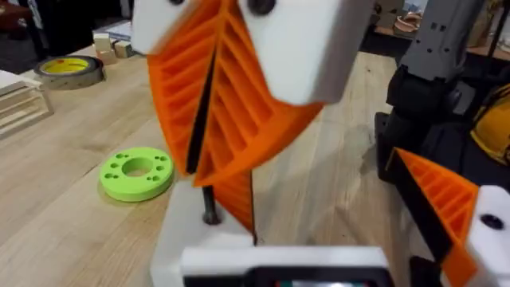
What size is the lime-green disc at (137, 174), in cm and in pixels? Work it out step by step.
Real size ≈ 8.7 cm
Edges: (100, 174), (173, 174)
Size in pixels = 173 - 100 = 73 px
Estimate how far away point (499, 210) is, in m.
0.135
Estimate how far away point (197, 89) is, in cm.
14.1
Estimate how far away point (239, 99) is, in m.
0.124
